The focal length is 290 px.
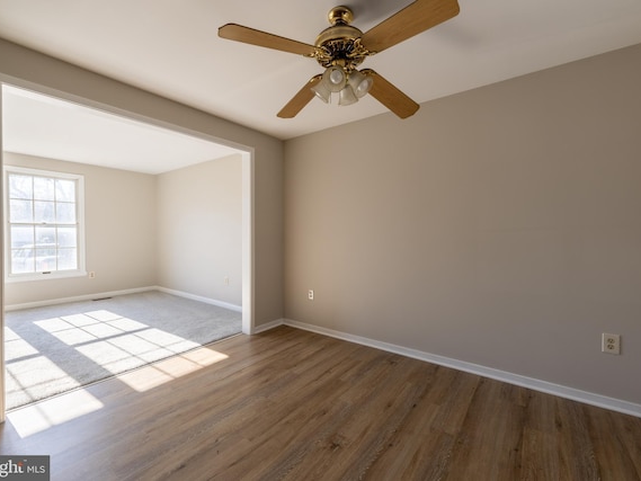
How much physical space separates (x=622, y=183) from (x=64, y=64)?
3919mm

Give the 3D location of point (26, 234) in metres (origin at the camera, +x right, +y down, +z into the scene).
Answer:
(-4.65, -0.09, 4.79)

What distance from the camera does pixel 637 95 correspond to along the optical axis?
1787 millimetres

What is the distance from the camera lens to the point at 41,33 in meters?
1.82

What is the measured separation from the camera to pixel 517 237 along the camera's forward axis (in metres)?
2.21

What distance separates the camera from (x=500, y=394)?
210 centimetres

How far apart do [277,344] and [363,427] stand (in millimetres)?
1515

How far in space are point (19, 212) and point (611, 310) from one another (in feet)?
24.0

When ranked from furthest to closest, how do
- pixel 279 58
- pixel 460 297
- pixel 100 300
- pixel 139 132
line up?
pixel 100 300 > pixel 139 132 > pixel 460 297 > pixel 279 58

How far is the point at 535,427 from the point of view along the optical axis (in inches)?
68.7

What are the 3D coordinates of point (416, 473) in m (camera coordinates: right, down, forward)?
(0.49, 1.18, 1.43)

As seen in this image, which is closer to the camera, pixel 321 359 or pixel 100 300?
pixel 321 359

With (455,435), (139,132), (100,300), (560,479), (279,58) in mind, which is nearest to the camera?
(560,479)

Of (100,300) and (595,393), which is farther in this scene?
(100,300)

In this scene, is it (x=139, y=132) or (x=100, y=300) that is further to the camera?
(x=100, y=300)

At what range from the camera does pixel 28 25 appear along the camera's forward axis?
176 cm

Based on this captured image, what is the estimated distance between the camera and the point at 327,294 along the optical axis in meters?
3.39

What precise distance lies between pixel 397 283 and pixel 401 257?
0.27 metres

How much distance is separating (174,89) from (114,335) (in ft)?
9.09

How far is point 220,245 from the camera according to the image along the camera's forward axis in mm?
4847

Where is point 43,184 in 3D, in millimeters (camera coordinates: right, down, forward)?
(-4512, -922, 4924)

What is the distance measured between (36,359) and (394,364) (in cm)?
327

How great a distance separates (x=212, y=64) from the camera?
2.11 metres
